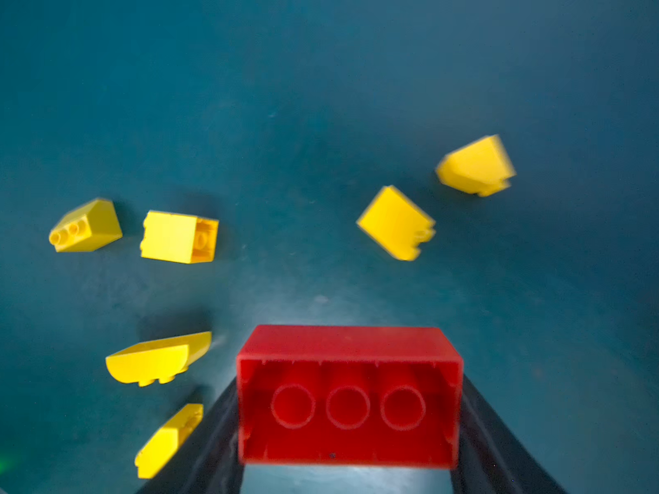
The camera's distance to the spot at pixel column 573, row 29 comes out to 204 mm.
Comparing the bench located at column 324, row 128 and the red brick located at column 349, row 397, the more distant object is the bench.
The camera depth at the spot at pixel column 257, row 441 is 76 mm.
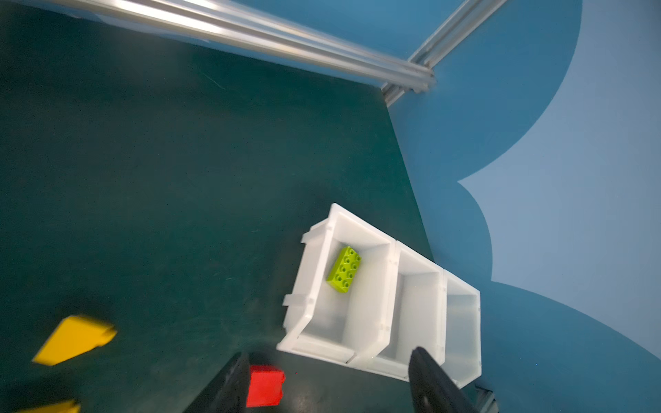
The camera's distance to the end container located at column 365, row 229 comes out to 324 mm.
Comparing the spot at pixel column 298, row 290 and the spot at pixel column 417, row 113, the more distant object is the spot at pixel column 417, row 113.
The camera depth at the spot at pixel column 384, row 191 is 475 mm.
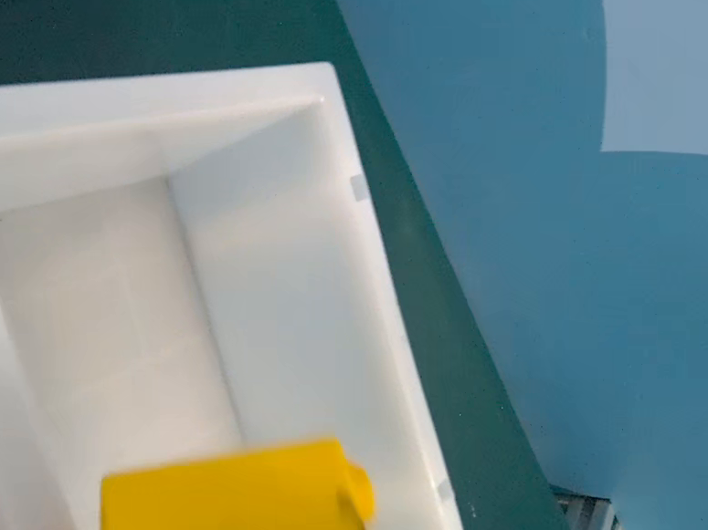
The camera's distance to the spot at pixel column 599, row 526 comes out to 456 mm.
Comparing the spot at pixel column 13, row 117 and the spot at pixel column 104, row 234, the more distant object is the spot at pixel column 104, row 234.
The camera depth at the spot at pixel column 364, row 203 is 180 mm.
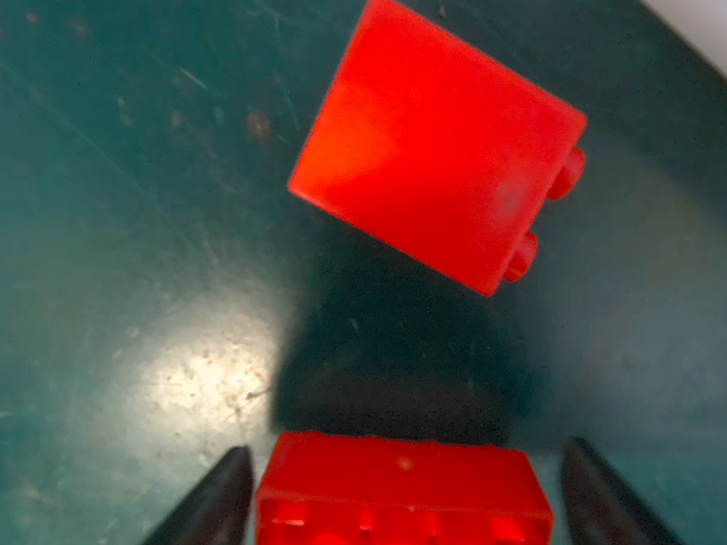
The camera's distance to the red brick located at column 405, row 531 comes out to 88 mm.
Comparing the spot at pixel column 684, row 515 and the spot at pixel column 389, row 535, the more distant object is the spot at pixel column 684, row 515.
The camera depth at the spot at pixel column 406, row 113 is 63 mm.
